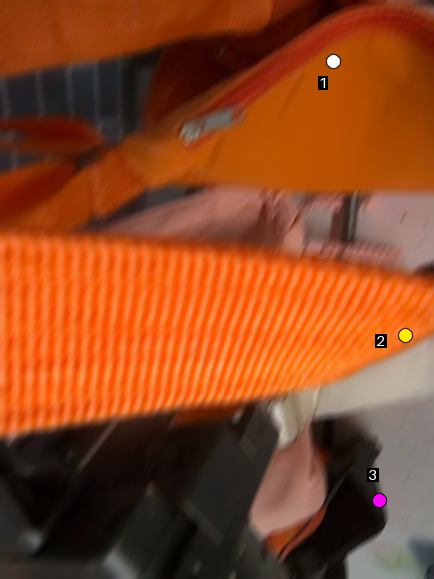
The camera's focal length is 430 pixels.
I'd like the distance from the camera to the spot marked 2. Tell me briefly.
Close to 8.0 cm.

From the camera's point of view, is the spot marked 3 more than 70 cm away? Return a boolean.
false

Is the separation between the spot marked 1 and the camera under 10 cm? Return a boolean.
false

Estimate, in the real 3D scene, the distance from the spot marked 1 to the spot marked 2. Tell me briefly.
Around 18.1 cm, point to point.

